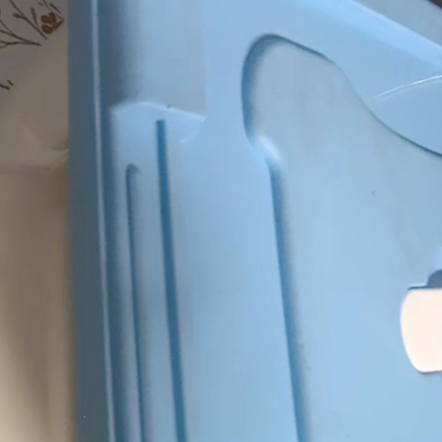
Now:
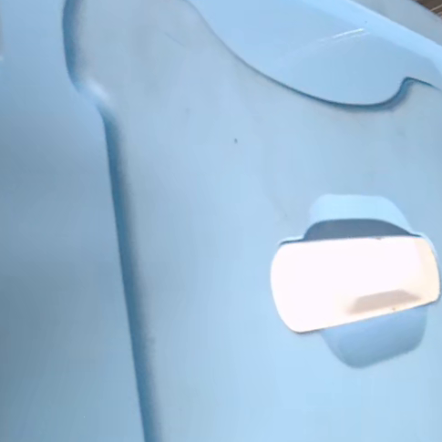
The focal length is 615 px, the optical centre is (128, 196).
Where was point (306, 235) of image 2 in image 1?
[429, 282]
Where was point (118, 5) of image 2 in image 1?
[285, 70]
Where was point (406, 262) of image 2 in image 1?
out of view
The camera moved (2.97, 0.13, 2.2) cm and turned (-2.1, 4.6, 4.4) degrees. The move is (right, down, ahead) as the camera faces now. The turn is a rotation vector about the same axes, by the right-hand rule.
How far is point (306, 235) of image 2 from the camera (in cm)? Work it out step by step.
Match in image 1: (429, 282)
Lens distortion: small, but non-square pixels can throw off triangulation
Depth: about 18.8 cm
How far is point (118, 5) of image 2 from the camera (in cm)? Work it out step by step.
Match in image 1: (285, 70)
Lens distortion: small, but non-square pixels can throw off triangulation
Depth: about 15.1 cm
